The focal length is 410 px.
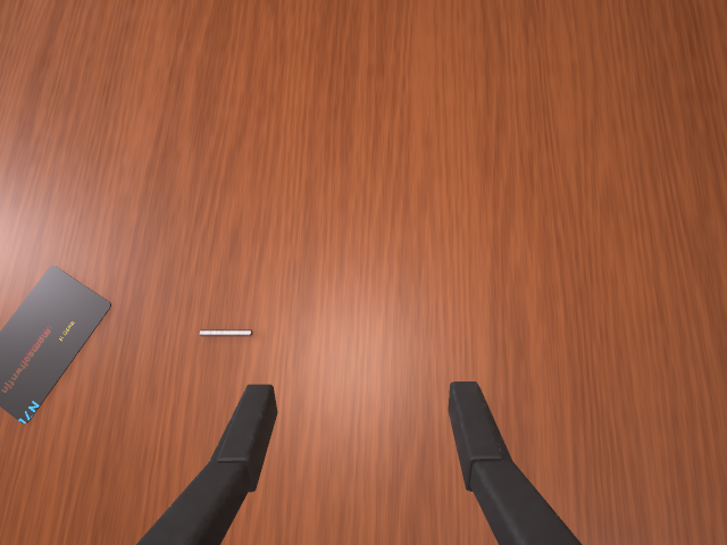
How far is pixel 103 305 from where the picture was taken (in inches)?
10.24

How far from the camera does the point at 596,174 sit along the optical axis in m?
0.260

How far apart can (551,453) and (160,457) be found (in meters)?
0.222

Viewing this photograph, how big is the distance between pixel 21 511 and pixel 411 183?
30.4 cm

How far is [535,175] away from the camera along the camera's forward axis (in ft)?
0.860

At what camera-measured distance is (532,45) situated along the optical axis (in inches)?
11.25

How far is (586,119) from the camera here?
269 mm

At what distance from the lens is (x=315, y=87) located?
0.951ft

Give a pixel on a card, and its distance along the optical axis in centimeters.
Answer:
(44,340), 25.7 centimeters

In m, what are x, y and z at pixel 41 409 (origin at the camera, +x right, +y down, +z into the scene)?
(-0.197, 0.084, 0.248)

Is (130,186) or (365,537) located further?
(130,186)

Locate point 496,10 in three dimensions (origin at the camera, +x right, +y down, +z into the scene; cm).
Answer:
(9.7, -19.1, 29.5)

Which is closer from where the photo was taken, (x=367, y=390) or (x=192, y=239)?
(x=367, y=390)

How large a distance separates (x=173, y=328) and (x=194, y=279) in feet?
0.108

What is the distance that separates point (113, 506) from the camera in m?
0.231

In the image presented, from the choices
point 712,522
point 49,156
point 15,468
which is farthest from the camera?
point 49,156

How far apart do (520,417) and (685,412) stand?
0.291 feet

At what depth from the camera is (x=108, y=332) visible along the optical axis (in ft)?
0.842
